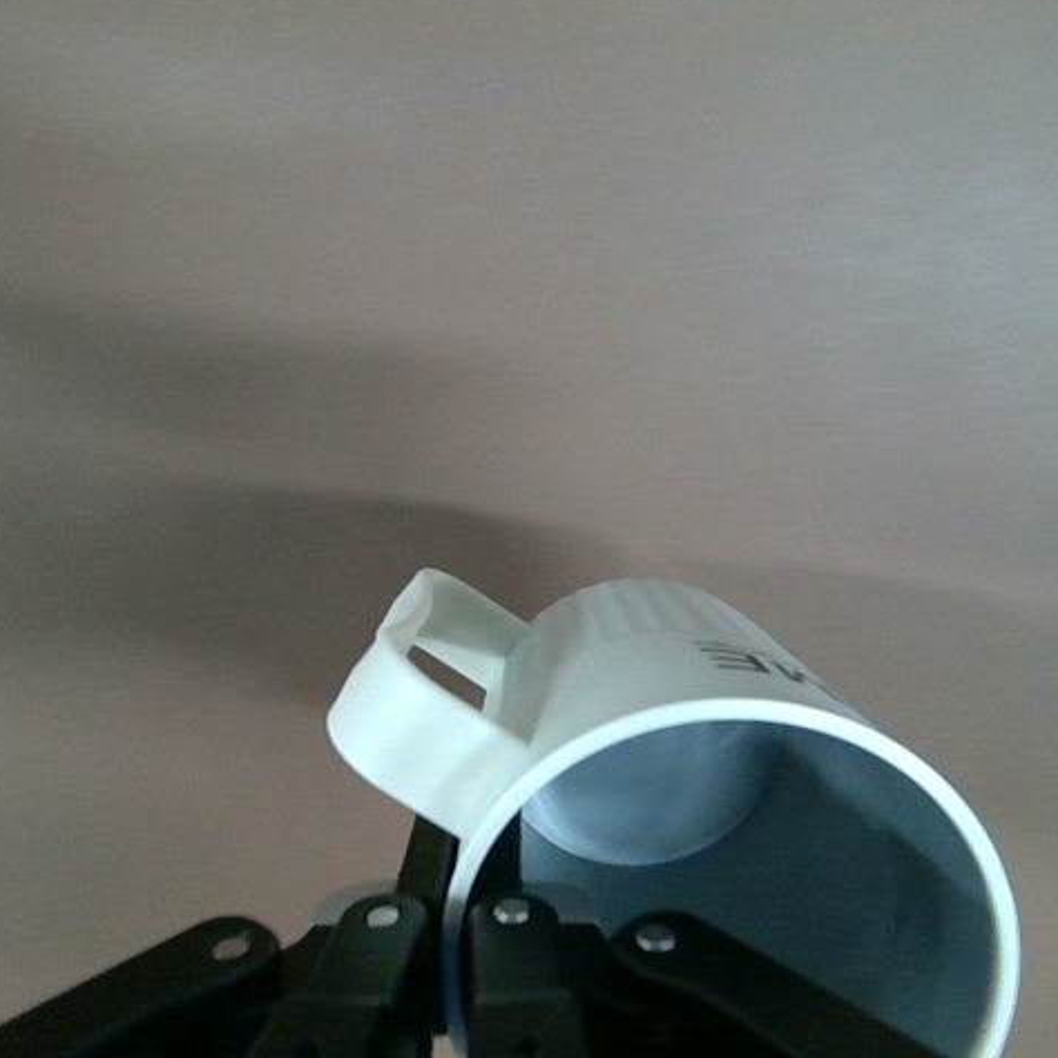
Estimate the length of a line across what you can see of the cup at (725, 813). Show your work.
Actual size ≈ 7.7 cm
Opposite edges: (415, 811), (973, 815)
Size in the image = √((973 − 415)² + (815 − 811)²) = 558 px
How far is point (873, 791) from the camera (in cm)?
15.1
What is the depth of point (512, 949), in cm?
10.8
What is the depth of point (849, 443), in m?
0.29
